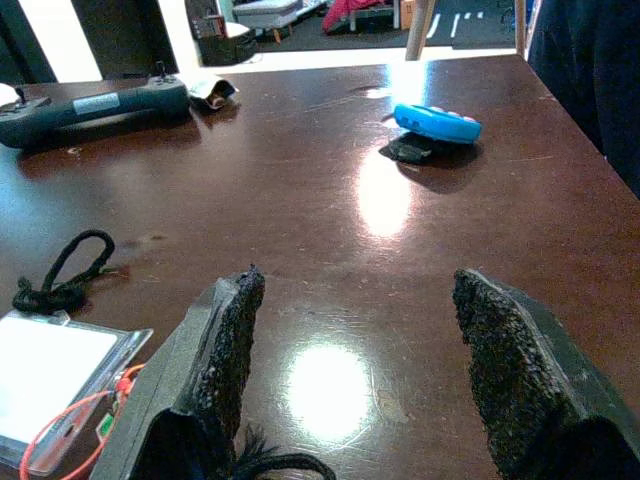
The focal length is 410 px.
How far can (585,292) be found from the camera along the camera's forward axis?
0.21 m

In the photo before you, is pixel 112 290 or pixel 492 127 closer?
pixel 112 290

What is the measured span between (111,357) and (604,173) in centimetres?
34.7

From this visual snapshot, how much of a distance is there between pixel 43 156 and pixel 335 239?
0.37 metres

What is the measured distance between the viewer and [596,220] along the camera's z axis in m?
0.26

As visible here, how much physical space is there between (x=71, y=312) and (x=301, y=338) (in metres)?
0.14

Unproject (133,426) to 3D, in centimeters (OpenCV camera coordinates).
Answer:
(-3.0, 3.1, 6.5)

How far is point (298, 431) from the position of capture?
0.540 ft

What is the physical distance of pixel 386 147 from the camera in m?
0.37

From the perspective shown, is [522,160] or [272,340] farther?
[522,160]

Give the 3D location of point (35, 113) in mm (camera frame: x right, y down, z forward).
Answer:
(-315, -135, 448)

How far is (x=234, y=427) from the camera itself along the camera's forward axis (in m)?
0.08

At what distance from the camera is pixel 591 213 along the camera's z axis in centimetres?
26.3

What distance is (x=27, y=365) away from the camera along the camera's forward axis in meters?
0.20

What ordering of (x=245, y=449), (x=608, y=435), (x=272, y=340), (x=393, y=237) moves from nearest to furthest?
1. (x=608, y=435)
2. (x=245, y=449)
3. (x=272, y=340)
4. (x=393, y=237)

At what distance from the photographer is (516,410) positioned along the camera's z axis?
7.8cm

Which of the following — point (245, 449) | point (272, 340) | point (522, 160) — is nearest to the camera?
point (245, 449)

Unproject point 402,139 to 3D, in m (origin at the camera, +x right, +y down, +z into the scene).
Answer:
(0.073, -0.085, 0.363)

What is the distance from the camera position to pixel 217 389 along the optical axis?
7.6 centimetres

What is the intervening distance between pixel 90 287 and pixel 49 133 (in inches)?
13.64

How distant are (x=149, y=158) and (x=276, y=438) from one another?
335 millimetres

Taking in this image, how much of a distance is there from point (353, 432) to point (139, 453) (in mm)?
119

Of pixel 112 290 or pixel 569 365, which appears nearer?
pixel 569 365
